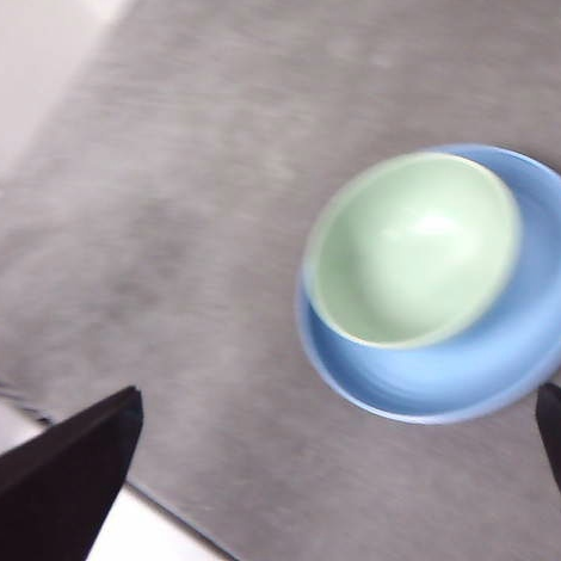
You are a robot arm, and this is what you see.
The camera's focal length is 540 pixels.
Should the end effector go left or right so it's aligned with the green bowl near (x=410, y=247)? Format: JSON
Answer:
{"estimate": "right"}
Please report the distance between the lens and the green bowl near (x=410, y=247). Use millimeters. A rough figure will do. Format: JSON
Answer:
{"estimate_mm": 395}
